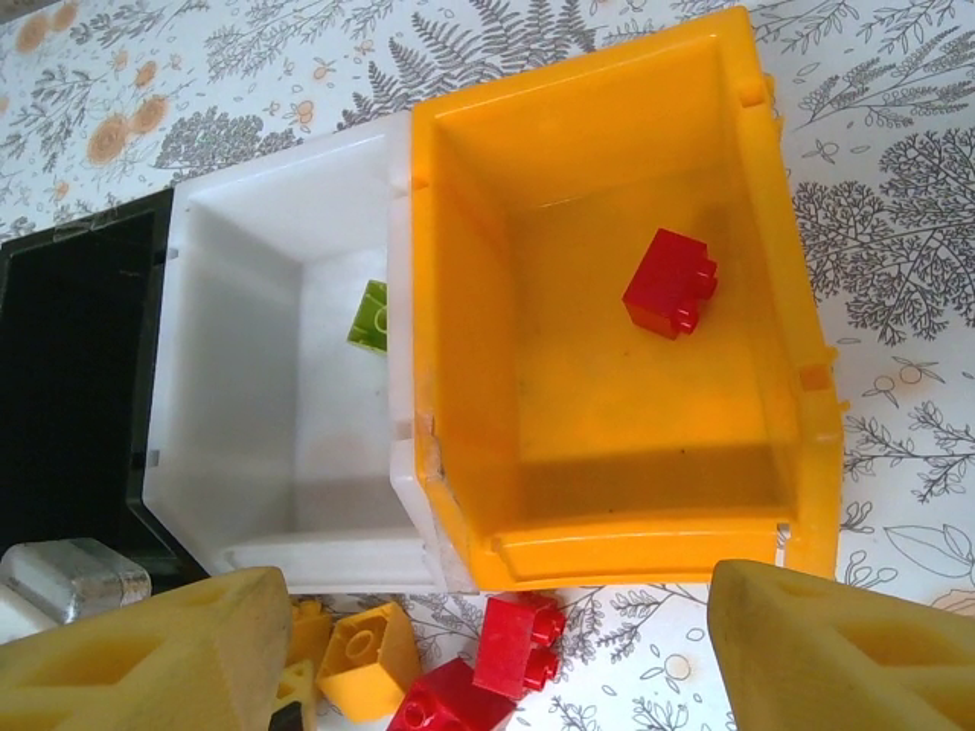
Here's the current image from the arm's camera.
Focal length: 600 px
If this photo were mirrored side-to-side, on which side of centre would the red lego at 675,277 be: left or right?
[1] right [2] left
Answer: 2
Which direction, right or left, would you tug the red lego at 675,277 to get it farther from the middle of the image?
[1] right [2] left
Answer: 1
